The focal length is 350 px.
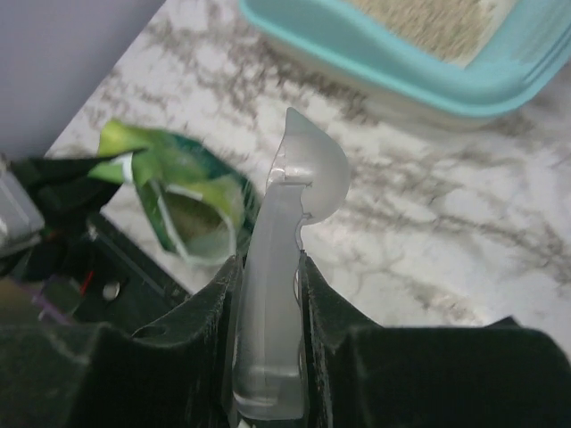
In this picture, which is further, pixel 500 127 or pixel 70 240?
pixel 70 240

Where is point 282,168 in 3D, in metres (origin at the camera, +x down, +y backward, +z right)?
(-0.025, -0.185, -0.003)

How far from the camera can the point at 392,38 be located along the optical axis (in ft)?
1.373

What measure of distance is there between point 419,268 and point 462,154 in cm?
17.5

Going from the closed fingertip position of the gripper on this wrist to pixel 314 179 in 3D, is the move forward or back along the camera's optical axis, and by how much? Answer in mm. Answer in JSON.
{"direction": "forward", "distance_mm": 37}

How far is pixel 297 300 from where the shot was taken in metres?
0.123

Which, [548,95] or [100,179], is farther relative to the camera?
[548,95]

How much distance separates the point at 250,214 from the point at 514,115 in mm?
397

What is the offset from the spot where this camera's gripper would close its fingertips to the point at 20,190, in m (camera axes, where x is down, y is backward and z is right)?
(-0.037, -0.083, -0.173)

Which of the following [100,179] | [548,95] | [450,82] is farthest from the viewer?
[548,95]

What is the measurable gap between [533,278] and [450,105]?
0.239m

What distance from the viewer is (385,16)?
564 mm

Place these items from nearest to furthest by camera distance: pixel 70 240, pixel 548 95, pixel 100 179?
pixel 100 179 < pixel 548 95 < pixel 70 240

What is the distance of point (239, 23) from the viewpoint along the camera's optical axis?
66.8 cm

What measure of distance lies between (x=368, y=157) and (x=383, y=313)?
0.228 metres

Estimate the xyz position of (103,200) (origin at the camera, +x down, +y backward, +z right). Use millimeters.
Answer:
(-15, -337, -178)

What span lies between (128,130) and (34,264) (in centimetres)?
26.4

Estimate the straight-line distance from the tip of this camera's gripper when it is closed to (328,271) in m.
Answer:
0.361

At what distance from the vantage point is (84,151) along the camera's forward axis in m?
0.684

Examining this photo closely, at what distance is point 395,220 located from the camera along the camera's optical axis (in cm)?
49.5

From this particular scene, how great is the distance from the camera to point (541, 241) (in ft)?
1.446

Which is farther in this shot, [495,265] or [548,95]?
[548,95]

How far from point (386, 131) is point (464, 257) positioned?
0.214 metres

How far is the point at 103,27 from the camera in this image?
0.702 metres

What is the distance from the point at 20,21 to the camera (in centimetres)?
59.7

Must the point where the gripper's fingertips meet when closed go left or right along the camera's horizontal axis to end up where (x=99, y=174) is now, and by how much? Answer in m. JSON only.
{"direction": "left", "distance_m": 0.163}

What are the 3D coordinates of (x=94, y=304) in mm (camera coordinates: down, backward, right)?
(149, -582, -325)
